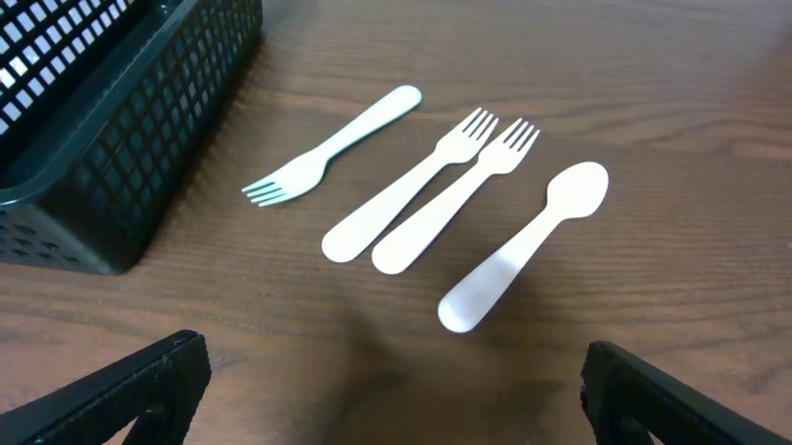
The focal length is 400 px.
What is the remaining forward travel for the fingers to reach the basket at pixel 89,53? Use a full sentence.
The approach depth from the fingertips to the basket at pixel 89,53 is about 9.6 in.
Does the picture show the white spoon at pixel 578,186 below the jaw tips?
No.
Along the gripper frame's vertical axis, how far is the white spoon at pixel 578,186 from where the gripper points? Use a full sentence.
The TCP, moving up or down in gripper coordinates to center on the white spoon at pixel 578,186, needs to go 0.8 in down.
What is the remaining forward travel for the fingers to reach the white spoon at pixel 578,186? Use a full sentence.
The approach depth from the fingertips to the white spoon at pixel 578,186 is about 7.5 in.
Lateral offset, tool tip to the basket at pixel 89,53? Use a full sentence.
The TCP must translate sideways to align with the basket at pixel 89,53, by 8.8 in left.
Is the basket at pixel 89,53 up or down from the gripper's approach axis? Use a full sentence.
For pointing at the basket at pixel 89,53, the required vertical shift in the gripper's frame is up.
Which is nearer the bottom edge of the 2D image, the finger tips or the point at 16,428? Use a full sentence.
The point at 16,428 is nearer the bottom of the 2D image than the finger tips.
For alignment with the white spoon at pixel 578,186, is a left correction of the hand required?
No.
